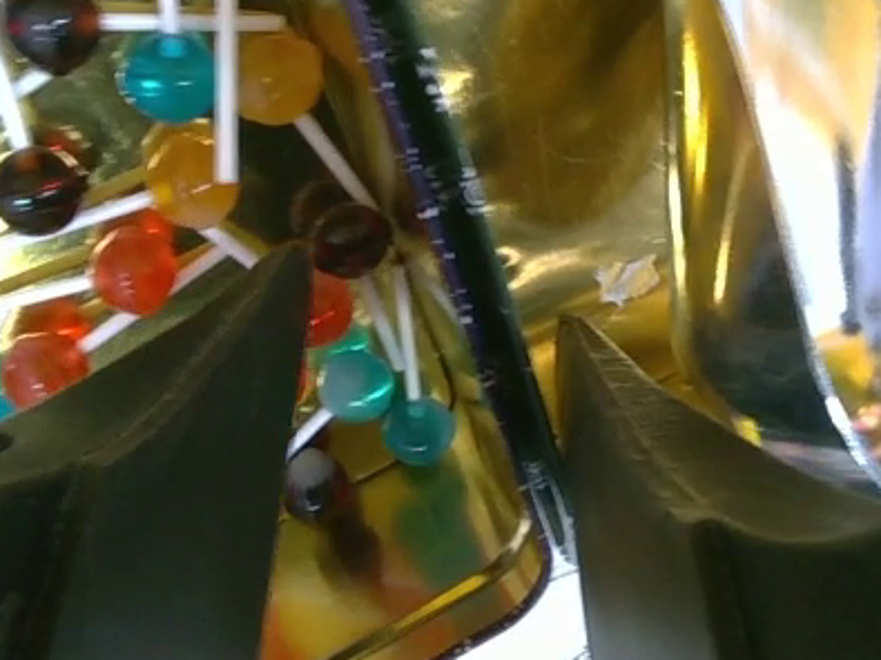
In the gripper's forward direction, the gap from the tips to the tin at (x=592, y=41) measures 2.2 inches.
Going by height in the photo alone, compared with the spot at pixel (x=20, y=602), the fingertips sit higher.
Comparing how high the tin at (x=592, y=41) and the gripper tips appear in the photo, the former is higher.
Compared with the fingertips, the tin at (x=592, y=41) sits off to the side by 1.2 inches to the right.
